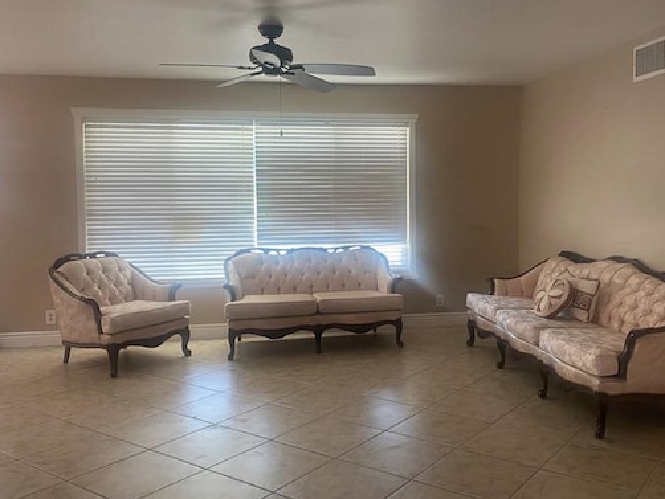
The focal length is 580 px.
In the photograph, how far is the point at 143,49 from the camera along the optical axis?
16.2 feet

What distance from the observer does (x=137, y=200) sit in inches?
250

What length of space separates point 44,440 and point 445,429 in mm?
2486

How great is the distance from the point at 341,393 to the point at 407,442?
1024 millimetres

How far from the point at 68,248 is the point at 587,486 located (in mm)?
5329

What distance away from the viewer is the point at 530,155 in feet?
21.0

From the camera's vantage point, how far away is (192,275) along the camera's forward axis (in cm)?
647

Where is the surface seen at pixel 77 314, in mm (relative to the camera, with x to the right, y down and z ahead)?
(-2225, 564, 5288)

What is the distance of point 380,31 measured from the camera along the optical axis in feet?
14.3

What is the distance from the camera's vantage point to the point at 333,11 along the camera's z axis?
3.86 meters

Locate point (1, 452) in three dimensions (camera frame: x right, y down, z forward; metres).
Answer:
(-1.92, 1.18, 3.59)

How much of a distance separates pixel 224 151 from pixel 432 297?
113 inches

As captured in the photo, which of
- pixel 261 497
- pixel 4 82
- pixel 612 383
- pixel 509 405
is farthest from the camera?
pixel 4 82

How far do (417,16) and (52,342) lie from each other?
487 cm

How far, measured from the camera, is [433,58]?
521cm

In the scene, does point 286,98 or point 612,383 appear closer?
point 612,383

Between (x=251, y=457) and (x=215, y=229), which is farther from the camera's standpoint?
(x=215, y=229)

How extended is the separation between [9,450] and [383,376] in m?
2.65

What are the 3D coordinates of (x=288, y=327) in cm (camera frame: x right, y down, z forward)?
(-41, 74, 559)

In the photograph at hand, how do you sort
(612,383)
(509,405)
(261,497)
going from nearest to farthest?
(261,497) → (612,383) → (509,405)

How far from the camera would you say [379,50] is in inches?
195

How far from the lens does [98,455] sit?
348cm

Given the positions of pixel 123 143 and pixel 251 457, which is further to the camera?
pixel 123 143
